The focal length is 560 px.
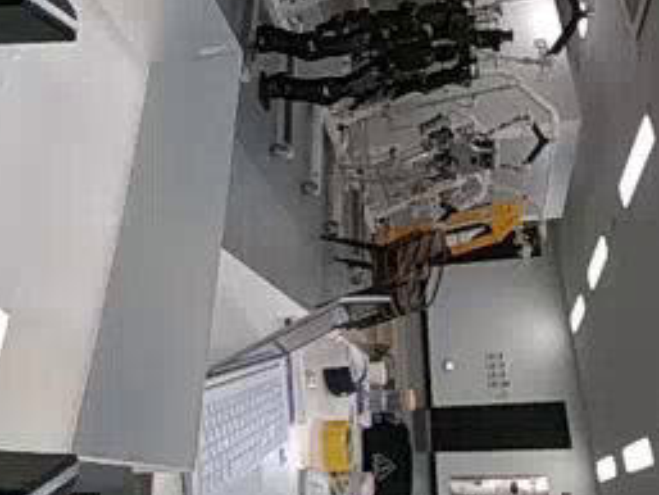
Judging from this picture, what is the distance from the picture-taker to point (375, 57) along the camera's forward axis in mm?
2974

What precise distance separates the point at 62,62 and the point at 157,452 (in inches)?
10.49

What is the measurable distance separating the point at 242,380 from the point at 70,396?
1.693 ft

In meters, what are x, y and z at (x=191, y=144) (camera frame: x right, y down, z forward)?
(-0.108, -0.081, 0.440)

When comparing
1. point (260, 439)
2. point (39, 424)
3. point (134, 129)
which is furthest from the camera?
point (260, 439)

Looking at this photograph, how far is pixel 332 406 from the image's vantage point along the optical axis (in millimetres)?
1349

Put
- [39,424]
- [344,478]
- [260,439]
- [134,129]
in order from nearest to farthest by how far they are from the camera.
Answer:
[39,424] < [134,129] < [260,439] < [344,478]

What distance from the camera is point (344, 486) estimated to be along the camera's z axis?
1.345 m

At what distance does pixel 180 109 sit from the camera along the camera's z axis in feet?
1.503

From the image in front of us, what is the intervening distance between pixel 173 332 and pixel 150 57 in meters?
0.251

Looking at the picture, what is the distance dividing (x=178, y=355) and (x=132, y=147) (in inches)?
7.28

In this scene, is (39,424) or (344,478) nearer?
(39,424)

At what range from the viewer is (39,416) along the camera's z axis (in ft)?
1.094

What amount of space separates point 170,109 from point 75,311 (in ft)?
0.606

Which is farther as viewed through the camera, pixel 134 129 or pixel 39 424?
pixel 134 129

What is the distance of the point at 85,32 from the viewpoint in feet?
1.350

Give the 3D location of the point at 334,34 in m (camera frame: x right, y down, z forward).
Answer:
(0.028, -1.070, 2.783)

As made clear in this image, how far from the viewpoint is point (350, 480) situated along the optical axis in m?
1.369

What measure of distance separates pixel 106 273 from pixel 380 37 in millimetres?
2690

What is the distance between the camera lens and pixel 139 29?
45.2 cm

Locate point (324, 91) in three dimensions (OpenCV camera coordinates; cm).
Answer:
(-2.6, -85.5, 303.6)

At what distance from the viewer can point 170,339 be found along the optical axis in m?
0.370

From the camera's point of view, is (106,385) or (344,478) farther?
(344,478)
